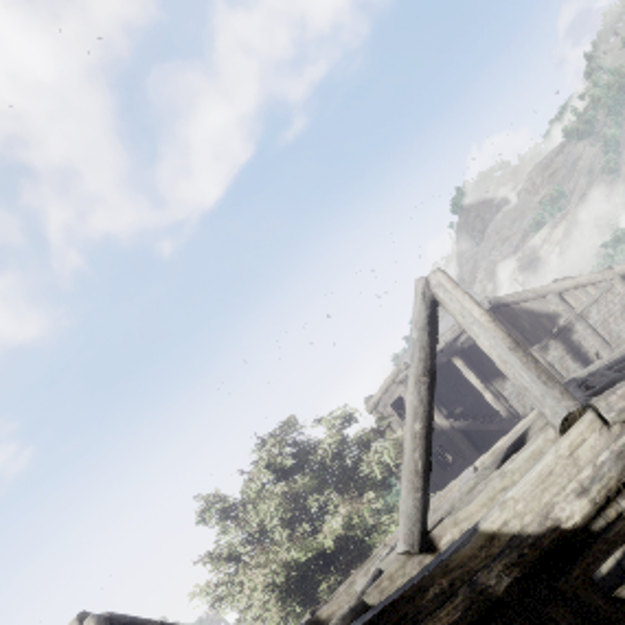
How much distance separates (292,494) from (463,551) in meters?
18.6

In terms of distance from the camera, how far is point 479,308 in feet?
33.8

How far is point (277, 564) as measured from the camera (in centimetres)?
2219

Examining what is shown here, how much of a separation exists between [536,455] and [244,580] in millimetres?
17098

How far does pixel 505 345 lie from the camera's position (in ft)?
29.8

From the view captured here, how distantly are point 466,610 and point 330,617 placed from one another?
780 cm

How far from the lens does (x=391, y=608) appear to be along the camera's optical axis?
7760mm

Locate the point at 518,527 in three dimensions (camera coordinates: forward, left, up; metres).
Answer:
(7.40, -2.32, -2.40)

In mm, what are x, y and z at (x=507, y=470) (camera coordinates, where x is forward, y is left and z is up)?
(9862, -2900, -2333)

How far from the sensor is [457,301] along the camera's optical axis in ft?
35.5

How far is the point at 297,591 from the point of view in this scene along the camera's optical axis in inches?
1004

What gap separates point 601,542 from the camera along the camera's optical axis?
22.9 feet

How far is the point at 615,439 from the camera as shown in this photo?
7.16 meters

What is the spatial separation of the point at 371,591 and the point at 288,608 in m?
15.2

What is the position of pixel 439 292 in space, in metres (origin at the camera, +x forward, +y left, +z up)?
(11.50, -2.16, 0.29)

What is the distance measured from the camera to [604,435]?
7.22 m
